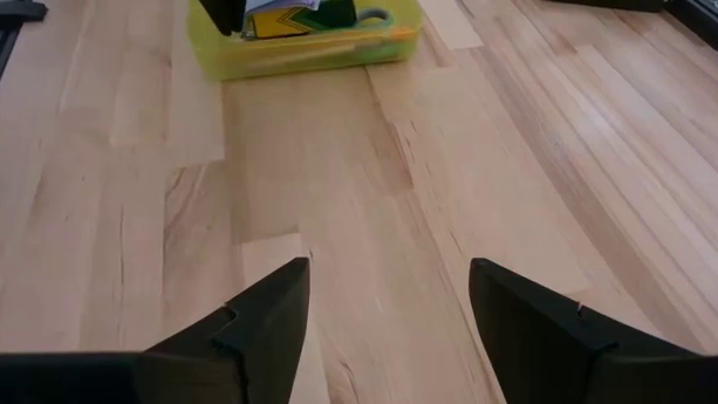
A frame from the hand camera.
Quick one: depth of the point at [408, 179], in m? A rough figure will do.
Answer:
0.30 m
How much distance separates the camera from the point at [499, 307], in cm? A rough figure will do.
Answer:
9 cm
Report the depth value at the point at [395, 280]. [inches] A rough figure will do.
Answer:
10 in
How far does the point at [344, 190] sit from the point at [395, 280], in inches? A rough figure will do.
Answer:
3 in
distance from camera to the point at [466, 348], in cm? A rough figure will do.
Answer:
23 cm
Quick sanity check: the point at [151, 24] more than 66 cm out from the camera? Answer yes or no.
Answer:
no
